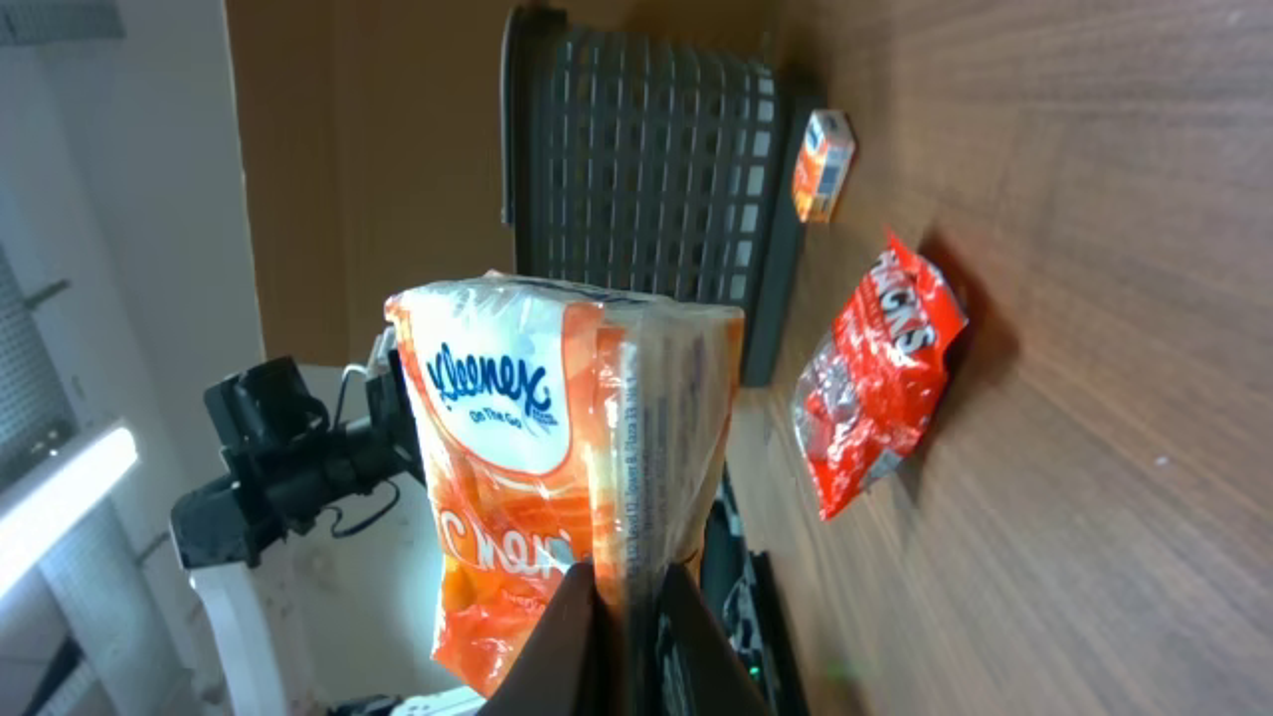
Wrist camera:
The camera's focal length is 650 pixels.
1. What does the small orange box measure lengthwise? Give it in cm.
8.7 cm
